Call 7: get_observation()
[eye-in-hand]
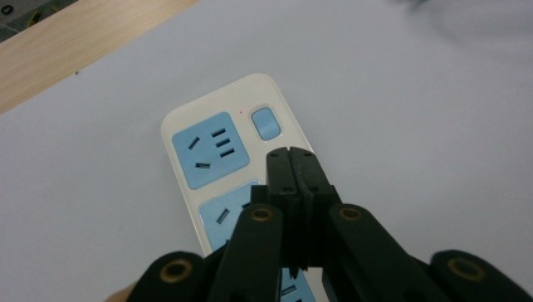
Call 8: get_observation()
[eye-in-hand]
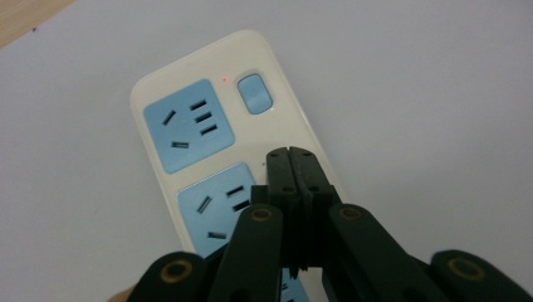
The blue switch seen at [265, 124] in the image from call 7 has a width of 1.2 cm.
